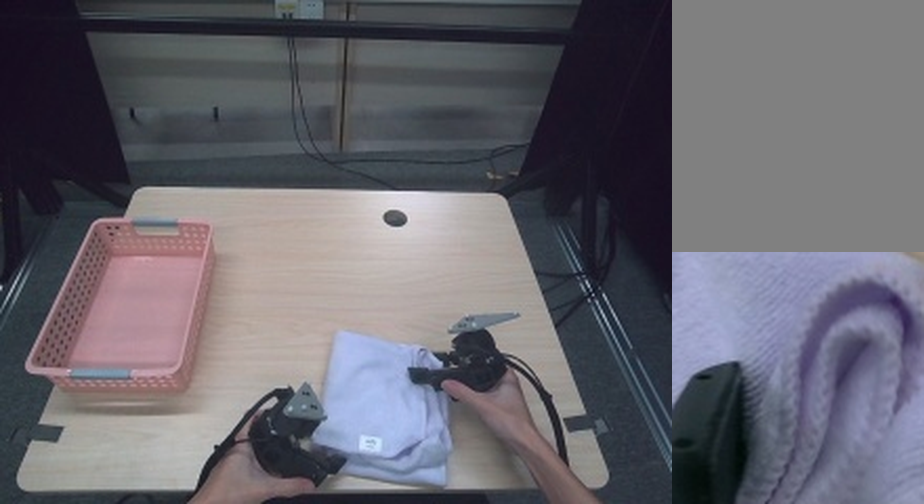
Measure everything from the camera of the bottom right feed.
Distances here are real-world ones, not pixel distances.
The distance of pixel (x=727, y=462) from pixel (x=734, y=300) is about 4.6 centimeters.
Pixel (x=727, y=462) appears at a camera distance of 8.0 centimeters.
In the depth comparison of pixel (x=859, y=464) and pixel (x=734, y=300), the closer one is pixel (x=859, y=464).
As the crow flies, pixel (x=859, y=464) to pixel (x=845, y=430) is 0.7 centimeters.
Of the pair pixel (x=845, y=430) and pixel (x=732, y=291), the one farther out is pixel (x=732, y=291).
The depth of pixel (x=909, y=486) is 7.9 centimeters.
From the viewpoint of this photo, pixel (x=884, y=307) is 9.3 centimeters away.
